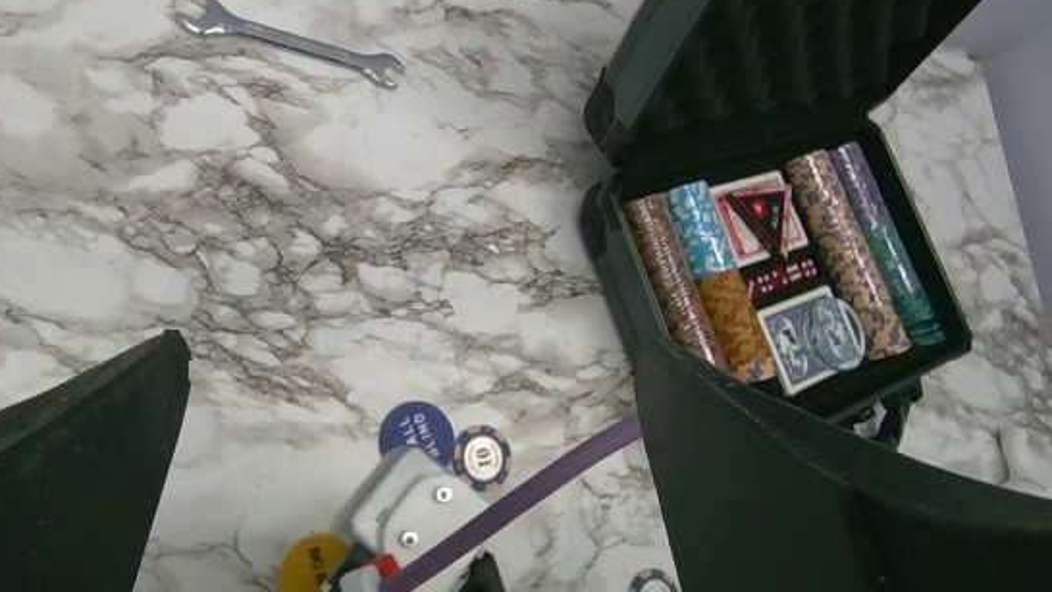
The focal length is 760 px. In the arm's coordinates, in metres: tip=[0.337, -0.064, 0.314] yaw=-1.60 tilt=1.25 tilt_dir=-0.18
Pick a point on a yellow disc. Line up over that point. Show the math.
Yellow disc: pixel (315, 556)
Going straight down, the gripper lands at: (197, 467)
Offset right in the image ≈ 0.061 m
Offset up in the image ≈ -0.044 m
Image right, in the arm's axes = (cos(yaw), sin(yaw)) = (cos(-1.60), sin(-1.60)) = (-0.029, -1.000)
Image up, in the arm's axes = (-sin(yaw), cos(yaw)) = (1.000, -0.029)
Move = offset right * image right + offset up * image up = 0.061 * (-0.029, -1.000) + (-0.044) * (1.000, -0.029) = (-0.046, -0.060) m
New position = tip + move = (0.337, -0.064) + (-0.046, -0.060) = (0.291, -0.124) m
Distance to move = sqrt((-0.046)^2 + (-0.060)^2) = 0.076 m
Lined up before the move (within 0.02 m)? 0.076 >= 0.02, so no
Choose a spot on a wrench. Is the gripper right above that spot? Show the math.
Wrench: pixel (380, 68)
Going straight down, the gripper lands at: (197, 467)
Offset right in the image ≈ 0.093 m
Offset up in the image ≈ 0.270 m
Image right, in the arm's axes = (cos(yaw), sin(yaw)) = (cos(-1.60), sin(-1.60)) = (-0.029, -1.000)
Image up, in the arm's axes = (-sin(yaw), cos(yaw)) = (1.000, -0.029)
Move = offset right * image right + offset up * image up = 0.093 * (-0.029, -1.000) + 0.270 * (1.000, -0.029) = (0.267, -0.101) m
New position = tip + move = (0.337, -0.064) + (0.267, -0.101) = (0.604, -0.165) m
Distance to move = sqrt(0.267^2 + (-0.101)^2) = 0.285 m
Lined up (within 0.02 m)? 0.285 >= 0.02, so no
